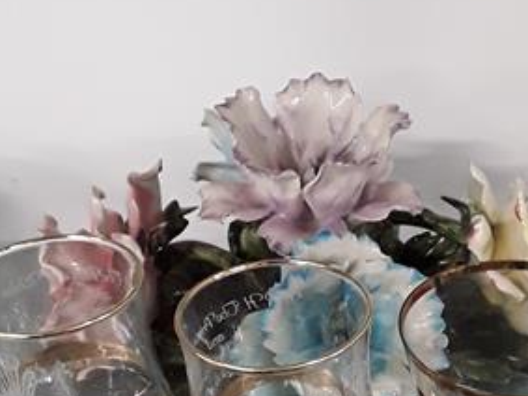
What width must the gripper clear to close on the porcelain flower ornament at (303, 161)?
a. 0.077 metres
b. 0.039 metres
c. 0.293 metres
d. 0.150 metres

a.

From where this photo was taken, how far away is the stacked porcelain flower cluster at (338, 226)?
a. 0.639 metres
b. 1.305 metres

a.

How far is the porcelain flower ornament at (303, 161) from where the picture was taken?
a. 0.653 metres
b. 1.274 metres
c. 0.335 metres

a.

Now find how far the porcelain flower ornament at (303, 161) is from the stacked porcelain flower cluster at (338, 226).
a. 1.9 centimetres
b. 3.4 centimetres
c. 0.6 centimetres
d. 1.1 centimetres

b.

